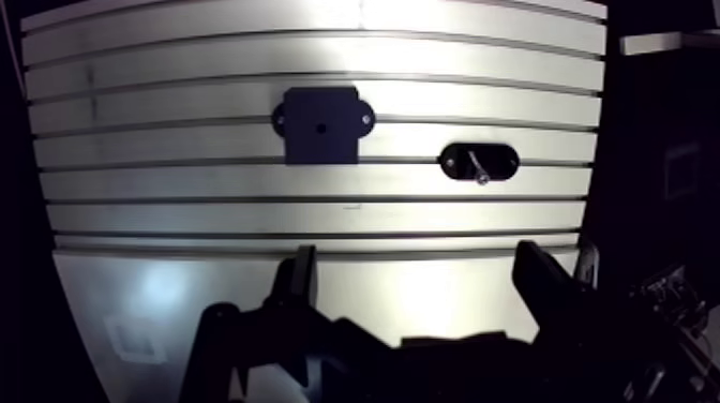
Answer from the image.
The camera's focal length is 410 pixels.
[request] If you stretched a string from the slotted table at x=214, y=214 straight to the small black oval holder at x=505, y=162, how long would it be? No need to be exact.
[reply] Just about 14 inches.
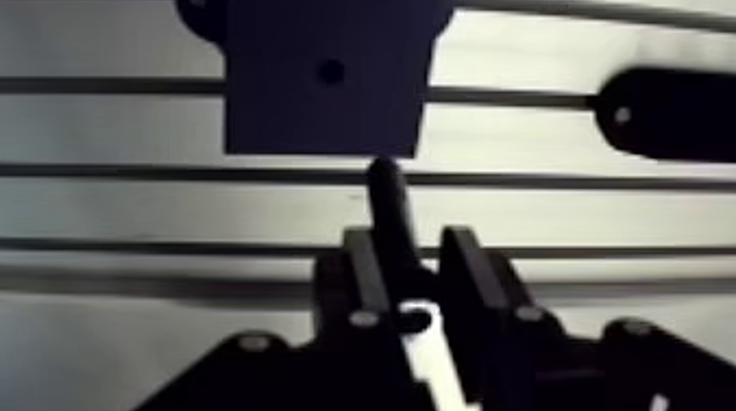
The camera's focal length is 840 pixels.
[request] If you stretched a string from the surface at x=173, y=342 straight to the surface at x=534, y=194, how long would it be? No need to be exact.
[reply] Just about 9 inches.
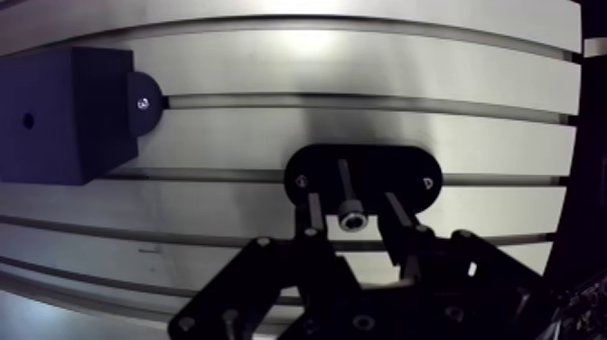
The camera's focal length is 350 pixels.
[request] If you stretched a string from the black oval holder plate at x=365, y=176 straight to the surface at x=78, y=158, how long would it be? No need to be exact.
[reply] Just about 7 inches.
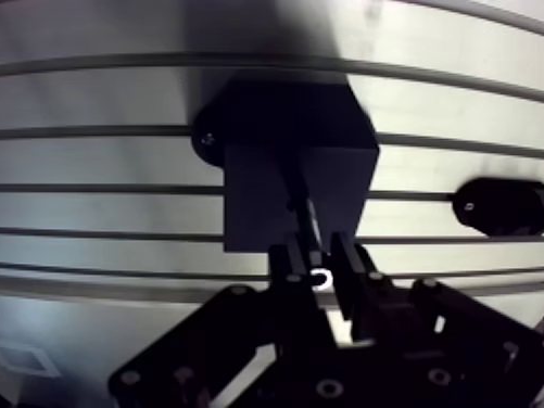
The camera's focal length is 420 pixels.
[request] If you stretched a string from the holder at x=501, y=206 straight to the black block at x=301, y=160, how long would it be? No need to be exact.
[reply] Just about 8 inches.
